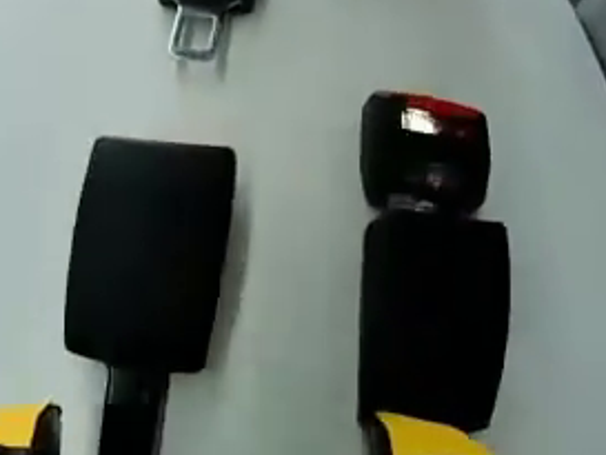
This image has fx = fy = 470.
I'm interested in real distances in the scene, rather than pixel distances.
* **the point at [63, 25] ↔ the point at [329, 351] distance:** 186 mm
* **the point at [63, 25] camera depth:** 186 mm
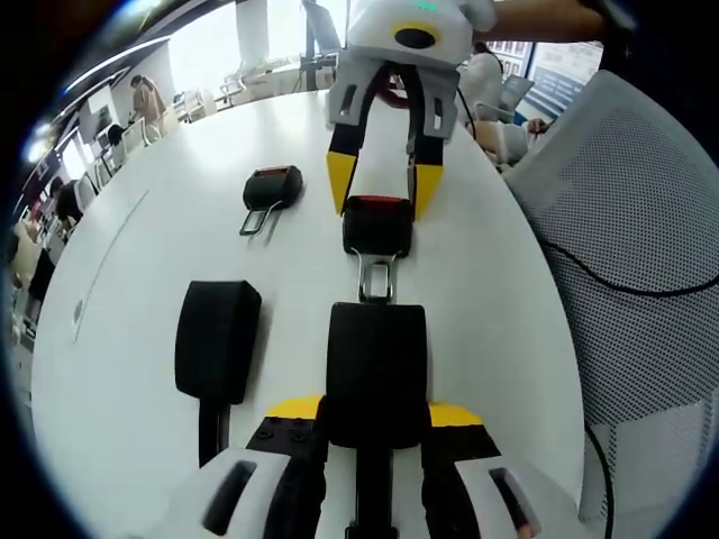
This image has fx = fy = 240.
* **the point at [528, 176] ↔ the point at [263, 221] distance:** 287 mm
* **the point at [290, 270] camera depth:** 165 mm
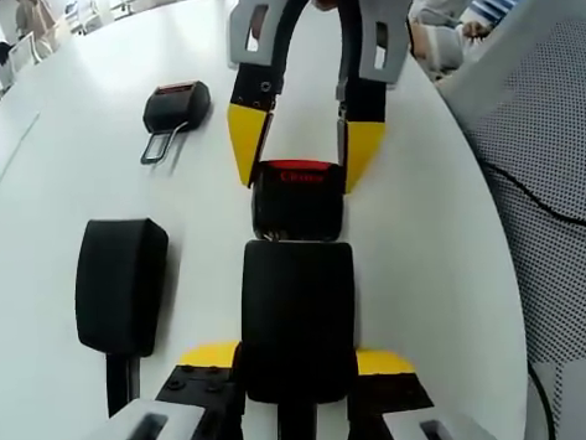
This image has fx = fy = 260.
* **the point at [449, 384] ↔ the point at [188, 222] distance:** 189 mm
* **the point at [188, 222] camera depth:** 153 mm
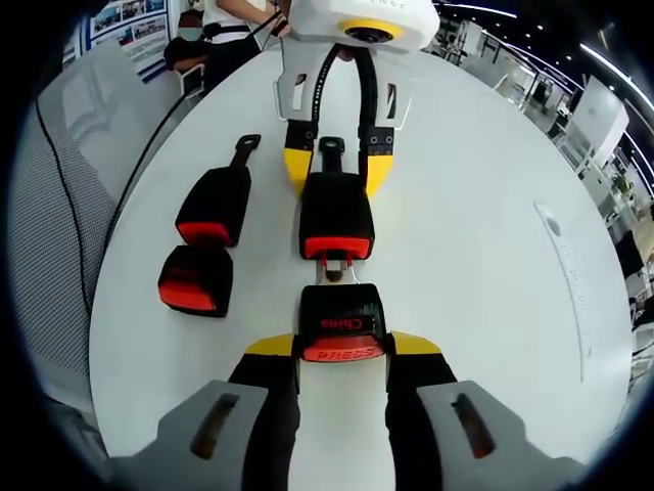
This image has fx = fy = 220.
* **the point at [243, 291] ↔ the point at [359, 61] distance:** 184 mm
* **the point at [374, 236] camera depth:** 144 mm
